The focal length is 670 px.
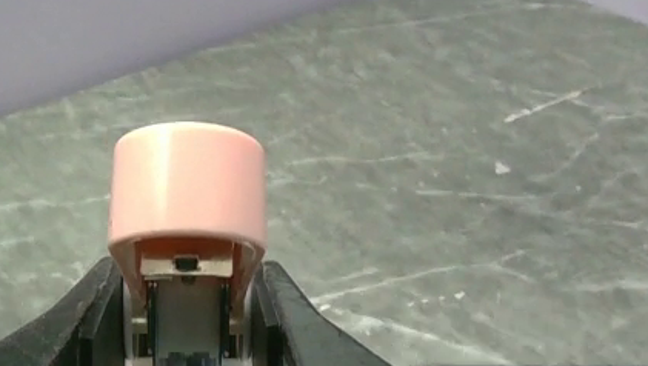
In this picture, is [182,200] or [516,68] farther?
[516,68]

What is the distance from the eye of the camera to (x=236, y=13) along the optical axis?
732mm

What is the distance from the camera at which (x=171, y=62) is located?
2.236 feet

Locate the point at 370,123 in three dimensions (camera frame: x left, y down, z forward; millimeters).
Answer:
(-37, -50, 577)

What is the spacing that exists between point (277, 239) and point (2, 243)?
206 mm

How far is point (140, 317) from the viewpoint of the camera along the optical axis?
13.5 cm

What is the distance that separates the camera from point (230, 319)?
14.0 cm

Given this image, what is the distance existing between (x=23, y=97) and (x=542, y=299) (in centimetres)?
50.7

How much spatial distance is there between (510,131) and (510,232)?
4.78 inches

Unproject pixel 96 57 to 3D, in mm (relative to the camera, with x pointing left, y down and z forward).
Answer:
(234, -130, 663)

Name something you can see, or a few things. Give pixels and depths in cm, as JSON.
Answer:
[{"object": "worktop", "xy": [556, 137], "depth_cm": 55.5}, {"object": "pink stapler", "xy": [185, 191], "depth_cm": 11.3}]

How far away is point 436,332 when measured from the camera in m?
0.402

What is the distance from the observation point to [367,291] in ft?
1.403

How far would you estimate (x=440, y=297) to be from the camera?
424 mm

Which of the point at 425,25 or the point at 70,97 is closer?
the point at 70,97

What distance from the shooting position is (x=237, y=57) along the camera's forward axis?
2.243ft

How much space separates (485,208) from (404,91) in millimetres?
168

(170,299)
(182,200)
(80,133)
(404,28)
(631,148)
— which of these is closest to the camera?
(182,200)
